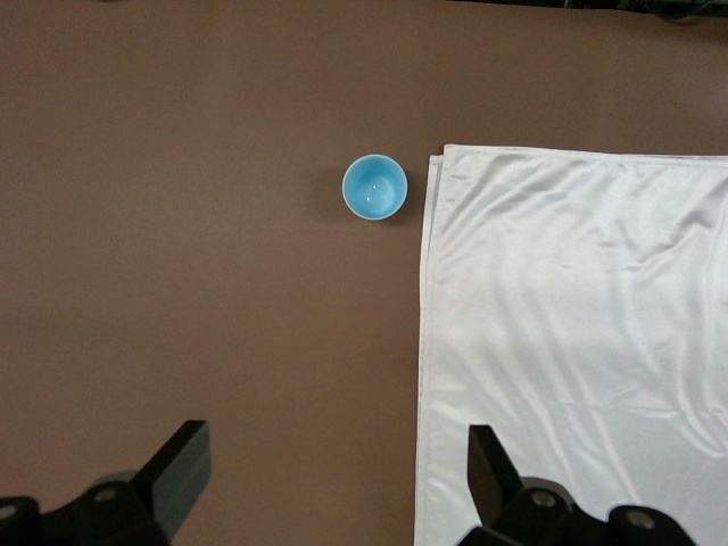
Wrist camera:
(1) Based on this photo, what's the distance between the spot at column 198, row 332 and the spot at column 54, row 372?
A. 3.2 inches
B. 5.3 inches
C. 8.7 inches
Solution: C.
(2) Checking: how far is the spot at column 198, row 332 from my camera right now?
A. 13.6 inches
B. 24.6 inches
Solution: B.
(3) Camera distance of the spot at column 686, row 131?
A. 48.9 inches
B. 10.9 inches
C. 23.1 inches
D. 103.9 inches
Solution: C.
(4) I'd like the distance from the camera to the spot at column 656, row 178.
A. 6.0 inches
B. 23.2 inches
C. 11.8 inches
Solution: B.
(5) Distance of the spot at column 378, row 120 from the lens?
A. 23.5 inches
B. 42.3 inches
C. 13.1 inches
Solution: A.
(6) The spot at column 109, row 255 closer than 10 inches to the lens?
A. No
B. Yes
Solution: A.
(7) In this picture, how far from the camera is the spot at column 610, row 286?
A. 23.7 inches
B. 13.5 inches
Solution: A.
